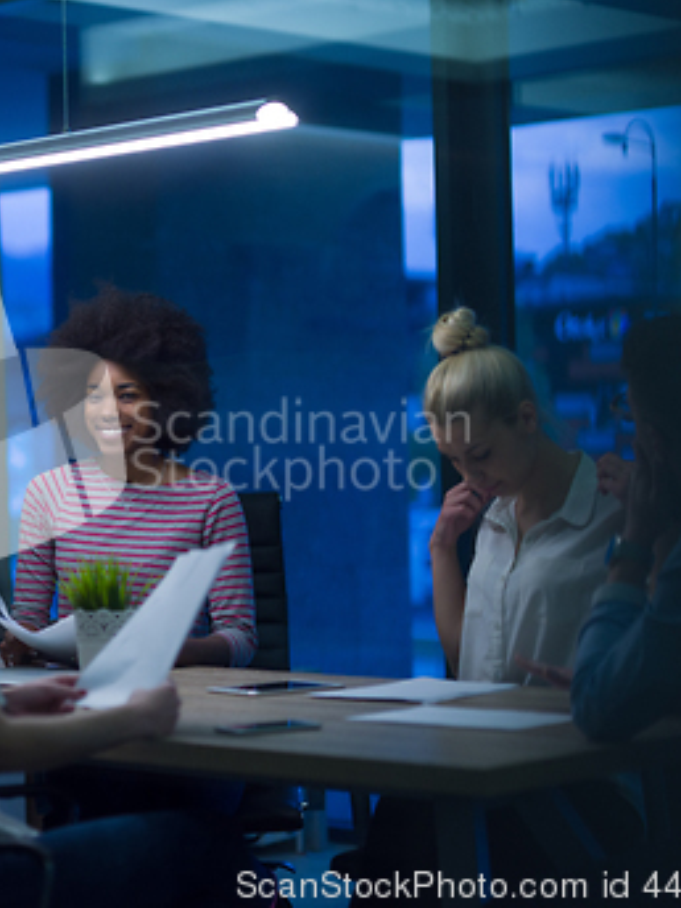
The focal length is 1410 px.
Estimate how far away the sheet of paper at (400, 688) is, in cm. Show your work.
Edges: (317, 691), (496, 691)
True size ≈ 28.5 cm
Apparent size = 496 − 317 = 179 px
Distance = focal length × true size ÷ apparent size = 1410 × 28.5 ÷ 179 = 224.5 cm
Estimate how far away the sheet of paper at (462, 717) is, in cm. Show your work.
Edges: (354, 716), (570, 720)
True size ≈ 30.0 cm
Apparent size = √((570 − 354)² + (720 − 716)²) = 216 px
Distance = focal length × true size ÷ apparent size = 1410 × 30.0 ÷ 216 = 195.8 cm
